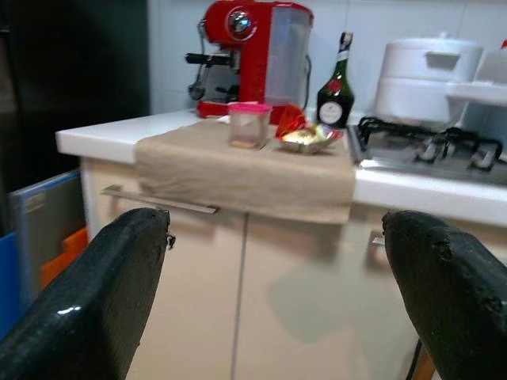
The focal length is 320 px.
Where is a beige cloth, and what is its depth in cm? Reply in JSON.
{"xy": [188, 164], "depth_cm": 47.4}
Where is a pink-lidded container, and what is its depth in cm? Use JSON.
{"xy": [249, 116], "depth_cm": 50.0}
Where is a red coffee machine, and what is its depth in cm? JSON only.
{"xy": [261, 37], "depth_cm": 72.4}
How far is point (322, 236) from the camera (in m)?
0.476
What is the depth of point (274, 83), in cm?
75.3
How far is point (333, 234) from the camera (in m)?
0.470
